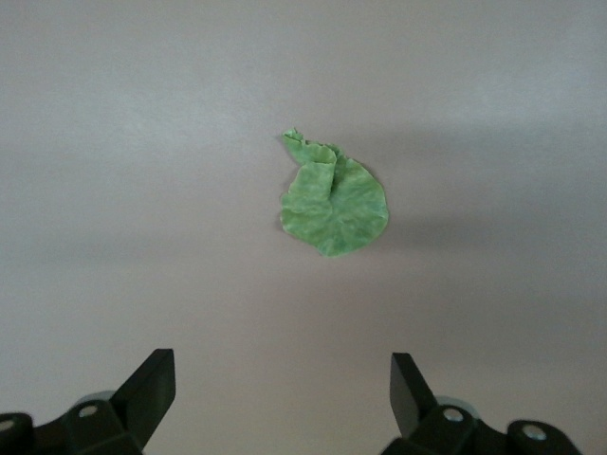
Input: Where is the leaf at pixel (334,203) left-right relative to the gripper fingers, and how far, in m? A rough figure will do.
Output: Right: 0.04 meters
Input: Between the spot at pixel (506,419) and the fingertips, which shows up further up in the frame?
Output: The fingertips
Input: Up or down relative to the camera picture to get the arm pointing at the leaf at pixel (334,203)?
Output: Up
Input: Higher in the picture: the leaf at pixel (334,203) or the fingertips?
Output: The leaf at pixel (334,203)
